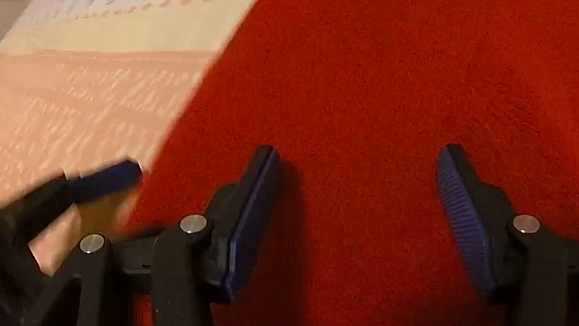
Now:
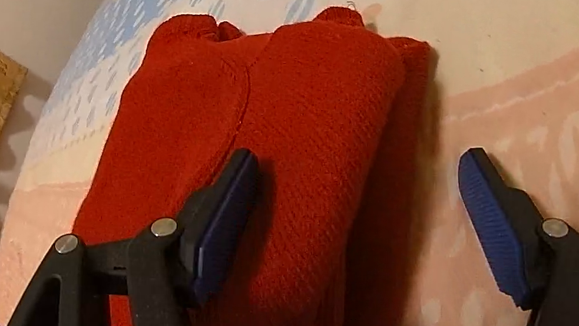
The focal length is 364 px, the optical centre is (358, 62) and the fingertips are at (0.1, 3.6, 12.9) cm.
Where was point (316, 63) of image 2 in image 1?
[576, 0]
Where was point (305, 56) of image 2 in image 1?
out of view
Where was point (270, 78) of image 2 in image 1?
[519, 0]
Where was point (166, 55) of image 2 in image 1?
out of view
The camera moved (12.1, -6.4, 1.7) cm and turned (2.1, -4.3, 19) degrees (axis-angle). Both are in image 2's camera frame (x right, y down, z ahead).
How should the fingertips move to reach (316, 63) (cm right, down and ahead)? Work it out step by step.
In image 1: (576, 0)
Lens distortion: too large to triangulate
Depth by eye ≈ 14.0 cm
Right of the camera = (x - centre x) * depth / focal length = (316 - 358) * 14.0 / 364 = -1.6 cm
Down from the camera = (y - centre y) * depth / focal length = (63 - 62) * 14.0 / 364 = 0.0 cm
From the fingertips = (right, down, depth) - fingertips = (-1.6, 0.0, 14.0) - (0.1, 3.6, 12.9) = (-1.7, -3.6, 1.1) cm
Would the fingertips close on that exact spot? no
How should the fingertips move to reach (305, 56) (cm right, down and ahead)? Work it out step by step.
In image 1: out of view, so can't triangulate
Depth by eye ≈ 14.4 cm
Right of the camera = (x - centre x) * depth / focal length = (305 - 358) * 14.4 / 364 = -2.1 cm
Down from the camera = (y - centre y) * depth / focal length = (56 - 62) * 14.4 / 364 = -0.2 cm
From the fingertips = (right, down, depth) - fingertips = (-2.1, -0.2, 14.4) - (0.1, 3.6, 12.9) = (-2.2, -3.8, 1.5) cm
Would the fingertips close on that exact spot? no
